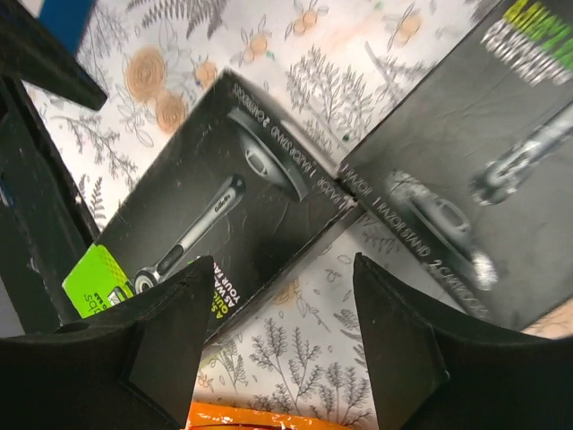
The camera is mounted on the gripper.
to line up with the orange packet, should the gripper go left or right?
left
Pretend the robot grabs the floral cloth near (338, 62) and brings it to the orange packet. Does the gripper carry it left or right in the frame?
left
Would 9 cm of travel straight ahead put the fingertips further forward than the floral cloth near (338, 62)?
no
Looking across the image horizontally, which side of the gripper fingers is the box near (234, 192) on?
left
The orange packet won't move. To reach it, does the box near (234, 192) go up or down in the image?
down
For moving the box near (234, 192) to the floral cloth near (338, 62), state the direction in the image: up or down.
up
